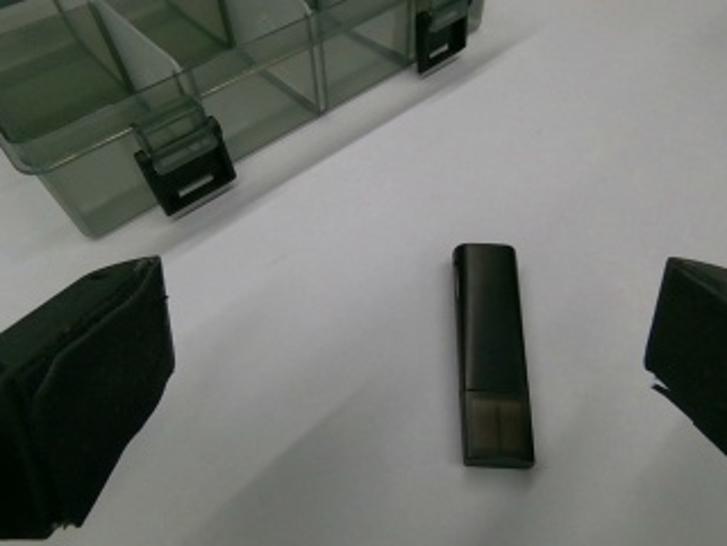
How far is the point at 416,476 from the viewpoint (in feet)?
0.375

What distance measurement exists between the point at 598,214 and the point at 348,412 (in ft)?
0.342

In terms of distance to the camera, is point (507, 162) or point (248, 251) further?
point (507, 162)

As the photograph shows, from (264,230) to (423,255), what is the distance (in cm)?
5.2

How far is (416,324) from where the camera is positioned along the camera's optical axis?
0.139 m

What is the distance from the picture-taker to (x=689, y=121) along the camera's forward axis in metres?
0.187

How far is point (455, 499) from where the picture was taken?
111mm

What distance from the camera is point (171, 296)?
0.482ft

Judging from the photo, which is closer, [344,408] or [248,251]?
[344,408]

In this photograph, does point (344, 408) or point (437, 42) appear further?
point (437, 42)

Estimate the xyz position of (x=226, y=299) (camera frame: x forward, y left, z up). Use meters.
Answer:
(0.146, 0.040, -0.008)

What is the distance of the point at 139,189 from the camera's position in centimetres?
15.8

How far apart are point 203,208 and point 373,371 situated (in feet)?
0.274

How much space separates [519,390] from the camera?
11.8cm

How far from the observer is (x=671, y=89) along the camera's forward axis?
199mm

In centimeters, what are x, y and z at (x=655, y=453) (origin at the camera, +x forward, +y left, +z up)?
(11.5, -7.0, -4.3)

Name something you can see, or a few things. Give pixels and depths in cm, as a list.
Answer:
- black USB stick (491, 351): 12.3 cm
